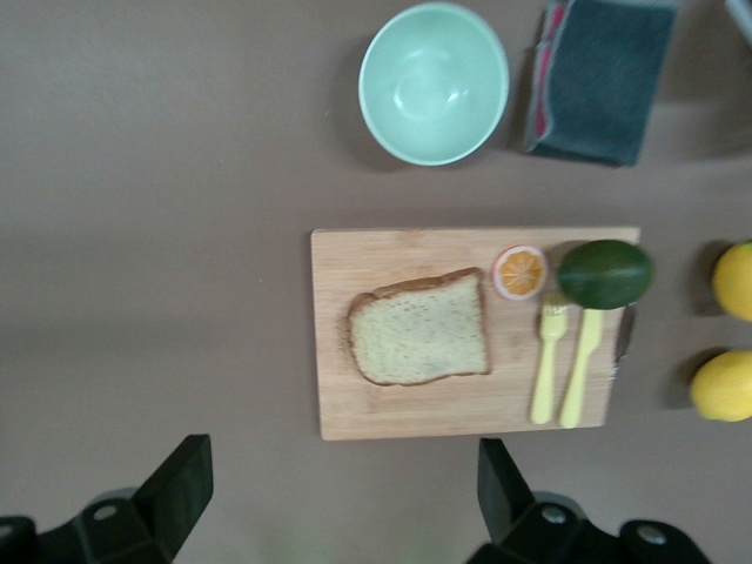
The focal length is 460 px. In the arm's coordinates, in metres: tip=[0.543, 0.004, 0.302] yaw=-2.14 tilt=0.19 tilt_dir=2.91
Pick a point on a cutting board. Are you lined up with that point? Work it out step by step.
Cutting board: pixel (354, 261)
Spot straight below the gripper: (345, 258)
Offset right in the image ~ 0.008 m
Offset up in the image ~ -0.003 m
Image right, in the arm's axes = (cos(yaw), sin(yaw)) = (cos(-2.14), sin(-2.14)) = (-0.539, -0.842)
Image up, in the arm's axes = (-sin(yaw), cos(yaw)) = (0.842, -0.539)
Move = offset right * image right + offset up * image up = 0.008 * (-0.539, -0.842) + (-0.003) * (0.842, -0.539) = (-0.007, -0.005) m
New position = tip + move = (0.543, 0.004) + (-0.007, -0.005) = (0.536, -0.001) m
Distance to move = sqrt((-0.007)**2 + (-0.005)**2) = 0.009 m
Lined up (within 0.02 m)? 0.009 < 0.02, so yes
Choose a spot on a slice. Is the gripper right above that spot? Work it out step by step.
Slice: pixel (416, 331)
Spot straight below the gripper: (345, 258)
Offset right in the image ~ 0.071 m
Offset up in the image ~ -0.081 m
Image right, in the arm's axes = (cos(yaw), sin(yaw)) = (cos(-2.14), sin(-2.14)) = (-0.539, -0.842)
Image up, in the arm's axes = (-sin(yaw), cos(yaw)) = (0.842, -0.539)
Move = offset right * image right + offset up * image up = 0.071 * (-0.539, -0.842) + (-0.081) * (0.842, -0.539) = (-0.106, -0.016) m
New position = tip + move = (0.543, 0.004) + (-0.106, -0.016) = (0.437, -0.012) m
Distance to move = sqrt((-0.106)**2 + (-0.016)**2) = 0.107 m
Lined up (within 0.02 m)? 0.107 >= 0.02, so no
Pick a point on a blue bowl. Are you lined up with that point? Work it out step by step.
Blue bowl: pixel (435, 71)
Spot straight below the gripper: (345, 258)
Offset right in the image ~ 0.082 m
Offset up in the image ~ 0.167 m
Image right, in the arm's axes = (cos(yaw), sin(yaw)) = (cos(-2.14), sin(-2.14)) = (-0.539, -0.842)
Image up, in the arm's axes = (-sin(yaw), cos(yaw)) = (0.842, -0.539)
Move = offset right * image right + offset up * image up = 0.082 * (-0.539, -0.842) + 0.167 * (0.842, -0.539) = (0.096, -0.159) m
New position = tip + move = (0.543, 0.004) + (0.096, -0.159) = (0.639, -0.155) m
Distance to move = sqrt(0.096**2 + (-0.159)**2) = 0.186 m
Lined up (within 0.02 m)? 0.186 >= 0.02, so no
